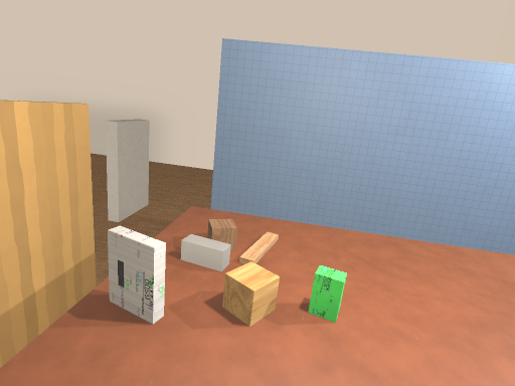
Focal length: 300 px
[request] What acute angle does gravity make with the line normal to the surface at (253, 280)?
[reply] 0 deg
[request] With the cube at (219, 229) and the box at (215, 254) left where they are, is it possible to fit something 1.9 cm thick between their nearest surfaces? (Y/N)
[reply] Y
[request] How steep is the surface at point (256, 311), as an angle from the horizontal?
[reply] 90 deg
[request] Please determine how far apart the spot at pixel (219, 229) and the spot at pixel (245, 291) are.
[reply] 23.4 cm
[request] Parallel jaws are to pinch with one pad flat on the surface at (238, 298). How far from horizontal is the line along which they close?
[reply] 0 deg
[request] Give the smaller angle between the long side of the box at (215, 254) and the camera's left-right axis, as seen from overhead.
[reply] 20 deg
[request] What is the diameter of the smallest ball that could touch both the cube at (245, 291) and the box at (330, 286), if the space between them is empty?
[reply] 5.6 cm
